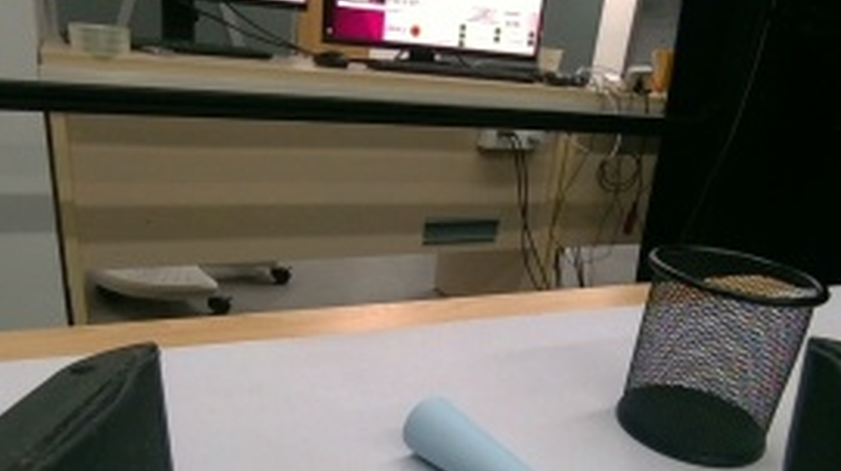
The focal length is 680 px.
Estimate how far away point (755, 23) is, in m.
1.260
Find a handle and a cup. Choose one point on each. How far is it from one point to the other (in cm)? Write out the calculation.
Handle: pixel (448, 441), depth ≈ 31.6 cm
Cup: pixel (727, 308), depth ≈ 32.6 cm
Difference across the image ≈ 15.0 cm
Depth difference = 32.6 − 31.6 = 1.0 cm
Distance = √(difference across the image² + depth difference²) = √(15.0² + 1.0²) = 15.0 cm
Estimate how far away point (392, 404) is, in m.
0.388
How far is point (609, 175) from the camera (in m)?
1.763
